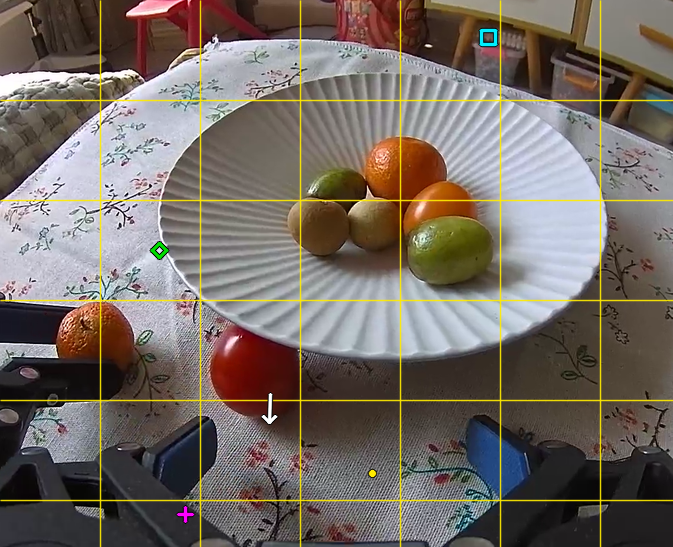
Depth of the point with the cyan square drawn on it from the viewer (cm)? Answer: It's roughly 98 cm from the lens.
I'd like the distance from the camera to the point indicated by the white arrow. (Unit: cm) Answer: Somewhere near 16 cm.
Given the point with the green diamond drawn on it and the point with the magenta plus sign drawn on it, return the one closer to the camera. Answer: That would be the point with the magenta plus sign drawn on it.
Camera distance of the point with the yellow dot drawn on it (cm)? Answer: About 15 cm from the camera.
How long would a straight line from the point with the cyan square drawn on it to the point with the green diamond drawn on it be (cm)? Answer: 108 cm
